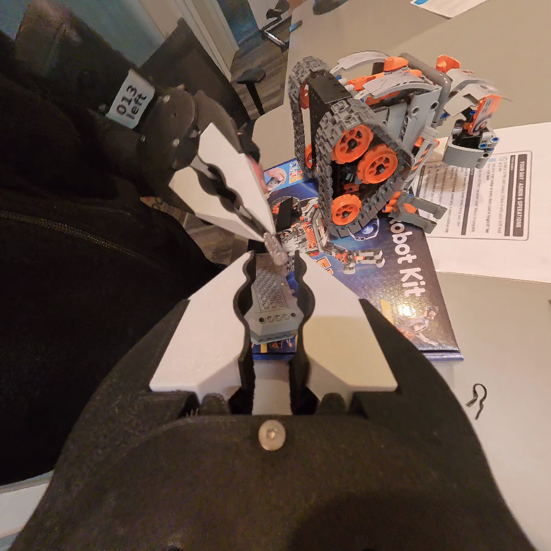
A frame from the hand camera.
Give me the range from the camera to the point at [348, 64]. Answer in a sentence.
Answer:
The point at [348, 64] sits about 0.223 m away.
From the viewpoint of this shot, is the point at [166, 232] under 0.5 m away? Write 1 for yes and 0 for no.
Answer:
1
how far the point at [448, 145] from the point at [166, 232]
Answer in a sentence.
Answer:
I get 0.356 m.
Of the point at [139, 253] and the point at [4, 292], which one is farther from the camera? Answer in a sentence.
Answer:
The farther one is the point at [139, 253].
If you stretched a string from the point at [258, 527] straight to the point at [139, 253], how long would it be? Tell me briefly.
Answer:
About 0.281 m.
